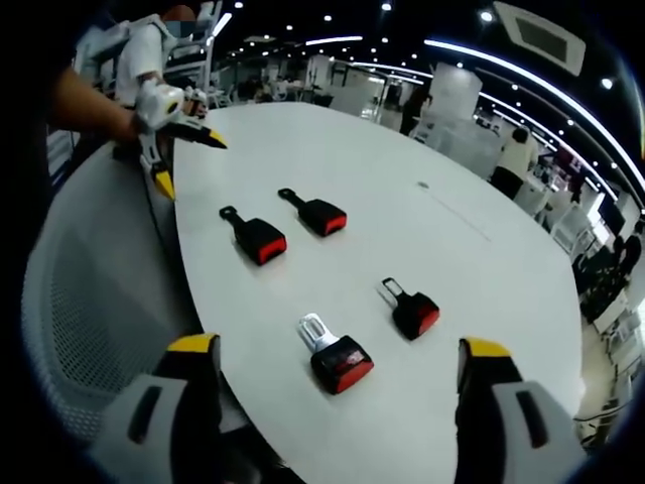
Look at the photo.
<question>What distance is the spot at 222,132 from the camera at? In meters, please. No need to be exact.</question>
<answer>~0.69 m</answer>
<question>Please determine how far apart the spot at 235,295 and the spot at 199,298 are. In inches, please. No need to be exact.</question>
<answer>~2 in</answer>
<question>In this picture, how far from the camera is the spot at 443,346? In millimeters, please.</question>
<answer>~222 mm</answer>
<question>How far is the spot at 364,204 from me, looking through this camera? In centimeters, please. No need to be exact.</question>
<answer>~42 cm</answer>
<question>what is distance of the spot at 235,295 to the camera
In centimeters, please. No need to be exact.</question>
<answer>~23 cm</answer>
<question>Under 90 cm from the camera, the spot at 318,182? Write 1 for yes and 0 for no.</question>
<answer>1</answer>
